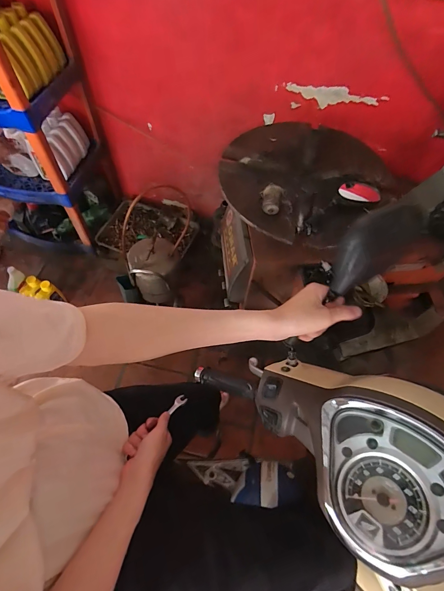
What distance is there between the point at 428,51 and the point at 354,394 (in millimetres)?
1227

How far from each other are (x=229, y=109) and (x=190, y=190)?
1.707 ft

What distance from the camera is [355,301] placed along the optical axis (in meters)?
1.06

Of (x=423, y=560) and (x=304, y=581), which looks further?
(x=304, y=581)

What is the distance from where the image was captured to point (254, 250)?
103.3 centimetres

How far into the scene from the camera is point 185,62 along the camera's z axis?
1.25 metres

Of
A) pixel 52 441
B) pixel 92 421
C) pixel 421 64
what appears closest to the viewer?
pixel 52 441

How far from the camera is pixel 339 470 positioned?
1.240 ft

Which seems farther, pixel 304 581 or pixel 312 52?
pixel 312 52

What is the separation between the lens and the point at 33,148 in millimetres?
1309

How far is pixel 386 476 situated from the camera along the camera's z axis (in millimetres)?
363

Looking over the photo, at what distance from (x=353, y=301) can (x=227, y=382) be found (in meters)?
0.71

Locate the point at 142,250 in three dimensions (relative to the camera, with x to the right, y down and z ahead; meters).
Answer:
(-0.318, -0.178, 1.213)

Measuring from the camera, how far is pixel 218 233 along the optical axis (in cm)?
159.0

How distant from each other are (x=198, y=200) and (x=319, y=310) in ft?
5.06

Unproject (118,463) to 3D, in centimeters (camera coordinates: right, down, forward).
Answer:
(-16.9, 27.6, 50.0)

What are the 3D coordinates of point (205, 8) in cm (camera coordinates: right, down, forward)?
(-5.6, -97.3, 103.4)

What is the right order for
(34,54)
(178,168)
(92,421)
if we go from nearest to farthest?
(92,421), (34,54), (178,168)

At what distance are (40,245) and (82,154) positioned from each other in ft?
1.81

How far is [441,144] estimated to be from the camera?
119.8 cm

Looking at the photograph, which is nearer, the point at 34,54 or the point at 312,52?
the point at 312,52

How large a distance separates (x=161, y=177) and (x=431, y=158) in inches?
50.35

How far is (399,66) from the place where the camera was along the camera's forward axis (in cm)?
105.9
